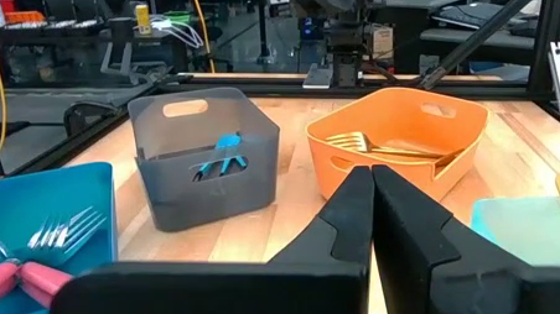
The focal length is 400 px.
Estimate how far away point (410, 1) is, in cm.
112.5
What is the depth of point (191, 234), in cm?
37.8
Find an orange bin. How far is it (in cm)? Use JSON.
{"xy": [408, 119], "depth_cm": 54.4}
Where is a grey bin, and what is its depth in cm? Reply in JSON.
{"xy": [176, 136], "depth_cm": 54.2}
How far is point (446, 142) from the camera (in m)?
0.518
